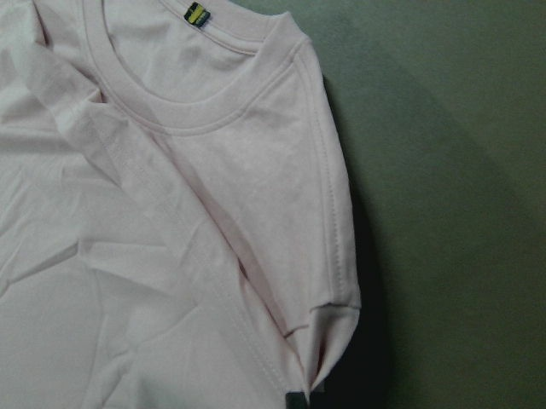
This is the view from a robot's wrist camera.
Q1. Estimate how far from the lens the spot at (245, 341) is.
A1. 7.4 in

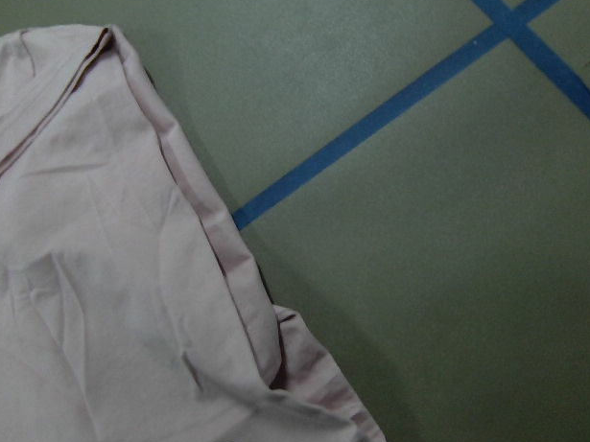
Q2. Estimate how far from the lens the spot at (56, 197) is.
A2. 9.9 in

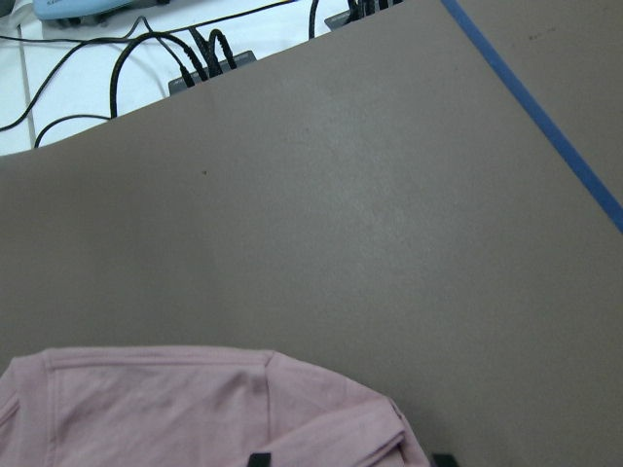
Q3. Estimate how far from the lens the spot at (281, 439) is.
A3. 8.8 in

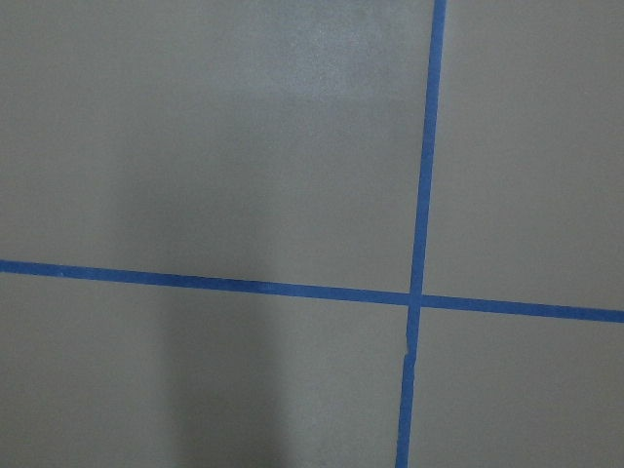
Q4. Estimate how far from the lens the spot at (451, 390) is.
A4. 14.6 in

